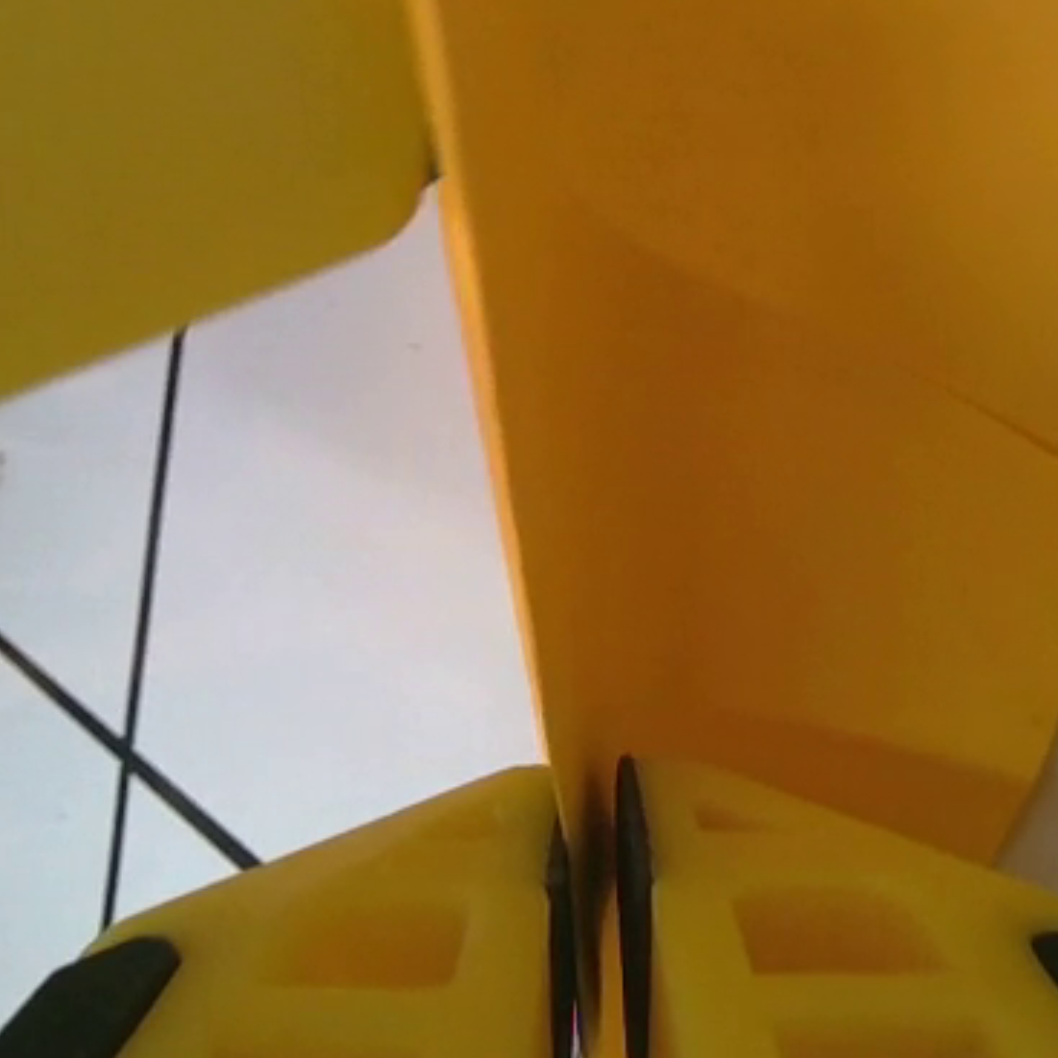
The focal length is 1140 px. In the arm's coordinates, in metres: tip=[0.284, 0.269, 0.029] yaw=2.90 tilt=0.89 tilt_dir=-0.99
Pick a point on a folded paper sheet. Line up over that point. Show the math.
Folded paper sheet: pixel (898, 76)
Where the gripper would land: (600, 821)
Offset right in the picture ≈ 0.022 m
Offset up in the picture ≈ 0.060 m
Picture right, in the arm's axes = (cos(yaw), sin(yaw)) = (cos(2.90), sin(2.90)) = (-0.971, 0.239)
Picture up, in the arm's axes = (-sin(yaw), cos(yaw)) = (-0.239, -0.971)
Move = offset right * picture right + offset up * picture up = 0.022 * (-0.971, 0.239) + 0.060 * (-0.239, -0.971) = (-0.036, -0.053) m
Goal = tip + move = (0.284, 0.269) + (-0.036, -0.053) = (0.248, 0.216) m
Length of the move = sqrt((-0.036)^2 + (-0.053)^2) = 0.064 m
Lined up before the move (within 0.02 m)? 0.064 >= 0.02, so no
